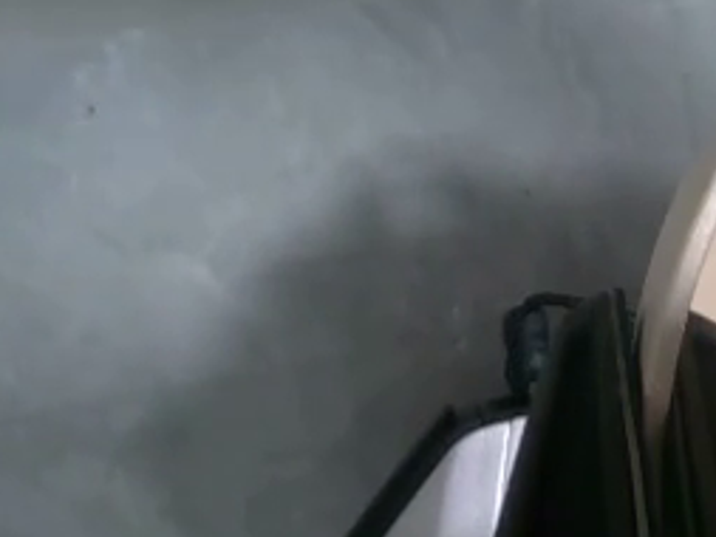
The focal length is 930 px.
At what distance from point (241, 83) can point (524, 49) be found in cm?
19.8

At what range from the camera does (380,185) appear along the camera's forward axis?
2.245 ft

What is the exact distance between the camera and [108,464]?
0.712 m

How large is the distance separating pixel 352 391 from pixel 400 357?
0.143 feet

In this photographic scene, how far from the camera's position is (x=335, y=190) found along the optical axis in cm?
68.6

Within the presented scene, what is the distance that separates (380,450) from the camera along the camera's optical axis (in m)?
0.704

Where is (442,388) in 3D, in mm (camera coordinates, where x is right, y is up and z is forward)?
(64, -90, 694)

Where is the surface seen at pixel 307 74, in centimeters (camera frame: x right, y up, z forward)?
(-3.1, 13.2, 68.1)

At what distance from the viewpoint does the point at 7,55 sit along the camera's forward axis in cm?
68.6

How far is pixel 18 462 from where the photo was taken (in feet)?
2.343

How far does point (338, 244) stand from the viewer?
2.260 ft

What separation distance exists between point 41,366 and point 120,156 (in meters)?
0.158

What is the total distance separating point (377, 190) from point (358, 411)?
0.163 meters

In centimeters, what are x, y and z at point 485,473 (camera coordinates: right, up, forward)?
(6.3, -10.2, 45.0)

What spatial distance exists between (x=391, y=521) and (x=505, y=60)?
0.360 m

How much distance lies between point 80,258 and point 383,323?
21.0 centimetres

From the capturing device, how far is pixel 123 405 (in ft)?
2.319

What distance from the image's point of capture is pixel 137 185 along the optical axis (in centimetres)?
69.1
